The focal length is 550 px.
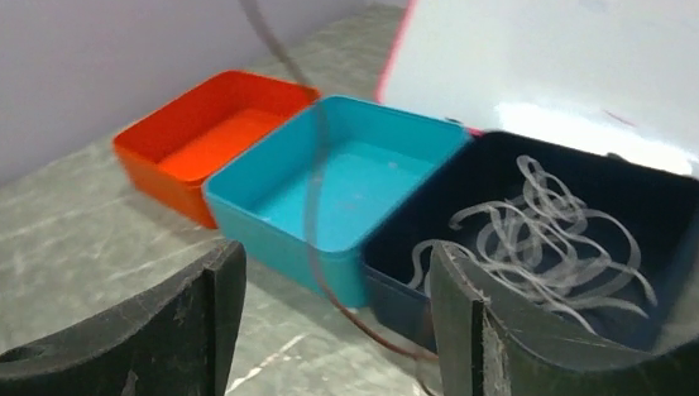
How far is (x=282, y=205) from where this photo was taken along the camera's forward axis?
54.4 centimetres

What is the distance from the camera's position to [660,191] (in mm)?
393

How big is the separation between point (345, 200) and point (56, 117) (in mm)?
453

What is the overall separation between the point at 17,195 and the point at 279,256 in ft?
1.42

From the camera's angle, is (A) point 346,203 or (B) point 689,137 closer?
(B) point 689,137

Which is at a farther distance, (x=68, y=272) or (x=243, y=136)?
(x=243, y=136)

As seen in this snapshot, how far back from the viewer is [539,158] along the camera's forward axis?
1.477 ft

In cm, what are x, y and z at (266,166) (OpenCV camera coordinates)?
(-8.3, -3.2, 54.9)

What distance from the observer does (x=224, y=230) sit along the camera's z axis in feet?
1.66

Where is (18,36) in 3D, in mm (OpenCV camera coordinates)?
(-408, -199, 672)

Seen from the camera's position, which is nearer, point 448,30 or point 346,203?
point 346,203

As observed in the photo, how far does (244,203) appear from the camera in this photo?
0.55 metres

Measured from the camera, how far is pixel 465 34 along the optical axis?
55.4 centimetres

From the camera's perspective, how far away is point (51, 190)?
26.75 inches

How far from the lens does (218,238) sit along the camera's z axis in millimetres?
529

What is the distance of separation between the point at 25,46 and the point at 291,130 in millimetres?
385

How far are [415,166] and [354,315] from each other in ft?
0.61

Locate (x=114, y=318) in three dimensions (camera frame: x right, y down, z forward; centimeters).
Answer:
(-3.9, 2.0, 9.3)

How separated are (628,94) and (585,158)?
73 mm

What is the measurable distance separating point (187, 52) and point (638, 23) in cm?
60.6

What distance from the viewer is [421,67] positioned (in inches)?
22.91

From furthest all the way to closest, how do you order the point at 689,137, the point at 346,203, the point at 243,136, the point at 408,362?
the point at 243,136 > the point at 346,203 > the point at 689,137 > the point at 408,362

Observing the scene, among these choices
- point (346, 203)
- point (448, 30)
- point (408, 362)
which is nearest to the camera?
point (408, 362)
